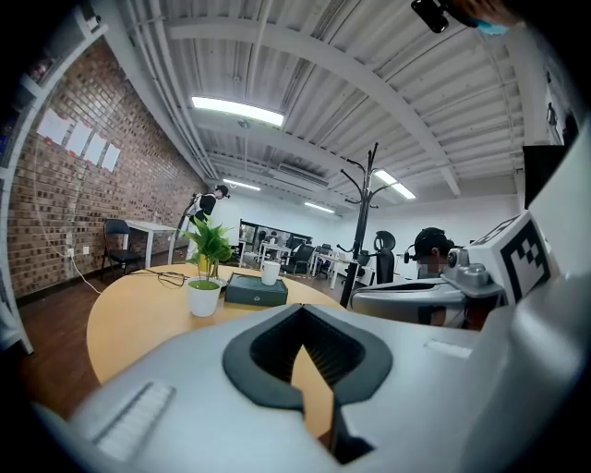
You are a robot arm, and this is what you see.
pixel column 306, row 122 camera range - 192 centimetres
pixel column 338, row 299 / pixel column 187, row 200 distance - 466 centimetres
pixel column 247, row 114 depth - 129 centimetres
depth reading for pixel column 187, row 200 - 329 centimetres
